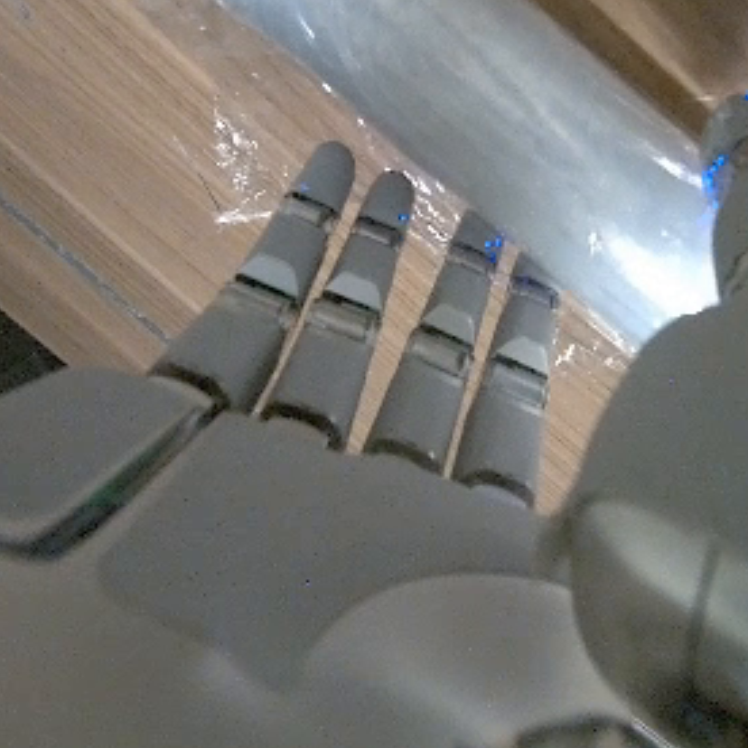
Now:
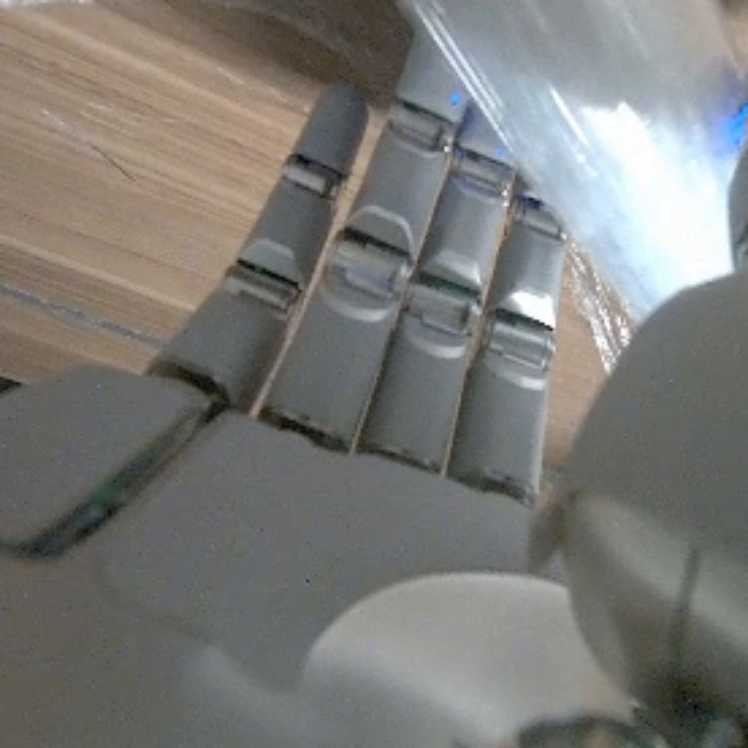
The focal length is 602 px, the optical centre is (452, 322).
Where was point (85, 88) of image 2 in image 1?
[212, 132]
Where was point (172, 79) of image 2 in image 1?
[280, 150]
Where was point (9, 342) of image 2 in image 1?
[52, 304]
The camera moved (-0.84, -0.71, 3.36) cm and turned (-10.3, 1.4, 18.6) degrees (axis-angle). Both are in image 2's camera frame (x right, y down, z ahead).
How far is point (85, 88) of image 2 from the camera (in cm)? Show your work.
Match in image 1: (212, 132)
Lens distortion: small, but non-square pixels can throw off triangulation
Estimated depth: about 20.9 cm
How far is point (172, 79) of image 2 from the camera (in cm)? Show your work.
Match in image 1: (280, 150)
Lens distortion: small, but non-square pixels can throw off triangulation
Estimated depth: about 19.6 cm
